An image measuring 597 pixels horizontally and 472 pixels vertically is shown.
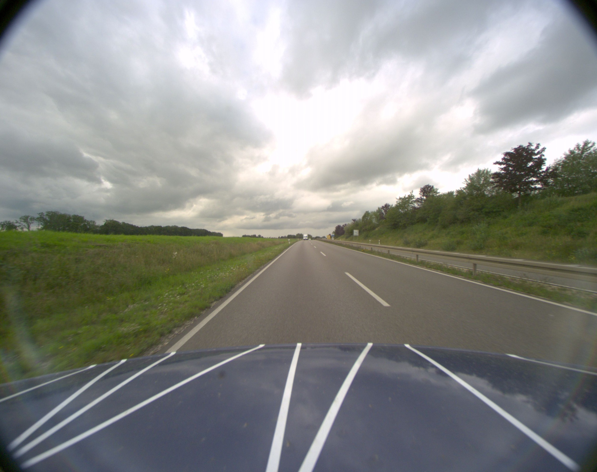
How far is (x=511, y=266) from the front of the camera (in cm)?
619

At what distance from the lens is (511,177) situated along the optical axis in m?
27.1

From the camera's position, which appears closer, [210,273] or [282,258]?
[210,273]

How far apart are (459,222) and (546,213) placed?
952cm

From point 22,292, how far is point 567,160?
48.7m

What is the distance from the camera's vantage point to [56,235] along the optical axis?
8.06m

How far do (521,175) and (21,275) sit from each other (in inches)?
1554

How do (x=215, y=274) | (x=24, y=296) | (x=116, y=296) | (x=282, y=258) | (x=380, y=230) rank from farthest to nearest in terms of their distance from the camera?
(x=380, y=230)
(x=282, y=258)
(x=215, y=274)
(x=116, y=296)
(x=24, y=296)

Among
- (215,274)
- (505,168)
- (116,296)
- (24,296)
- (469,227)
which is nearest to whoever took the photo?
(24,296)

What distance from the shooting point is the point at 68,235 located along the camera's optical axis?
28.0 feet

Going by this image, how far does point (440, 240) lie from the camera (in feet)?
103

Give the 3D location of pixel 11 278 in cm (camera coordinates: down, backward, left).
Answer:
(92, -485, 666)

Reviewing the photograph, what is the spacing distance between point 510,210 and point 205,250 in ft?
118

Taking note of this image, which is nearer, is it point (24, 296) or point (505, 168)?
point (24, 296)

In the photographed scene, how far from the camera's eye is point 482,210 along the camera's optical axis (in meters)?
29.5

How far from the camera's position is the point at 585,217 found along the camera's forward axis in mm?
17862

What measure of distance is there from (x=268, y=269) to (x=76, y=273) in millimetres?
6802

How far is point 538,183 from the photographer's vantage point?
25.2m

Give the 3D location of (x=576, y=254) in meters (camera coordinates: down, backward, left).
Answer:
(1.16, -14.83, -19.56)

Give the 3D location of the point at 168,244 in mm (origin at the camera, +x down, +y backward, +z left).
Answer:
(347, -12608, 7888)

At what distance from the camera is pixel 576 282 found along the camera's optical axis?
15.5 ft

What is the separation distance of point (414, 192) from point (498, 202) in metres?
24.9

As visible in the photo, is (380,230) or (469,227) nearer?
(469,227)
